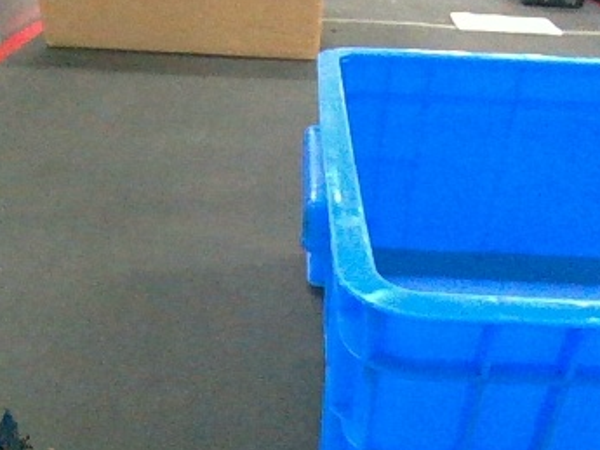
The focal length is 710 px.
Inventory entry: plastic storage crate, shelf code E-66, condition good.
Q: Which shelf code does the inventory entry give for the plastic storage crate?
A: The shelf code given for the crate is E-66.
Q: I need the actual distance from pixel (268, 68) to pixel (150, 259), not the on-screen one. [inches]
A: Around 23.7 inches
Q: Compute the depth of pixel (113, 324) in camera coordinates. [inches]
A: Around 19.1 inches
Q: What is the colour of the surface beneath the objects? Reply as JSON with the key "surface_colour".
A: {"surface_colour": "dark grey"}
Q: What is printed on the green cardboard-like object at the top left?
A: The cardboard-like object at the top left is brown, not green, and no print can be seen on it.
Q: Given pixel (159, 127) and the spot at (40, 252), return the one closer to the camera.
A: The spot at (40, 252)
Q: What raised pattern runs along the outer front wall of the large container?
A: Vertical ribs
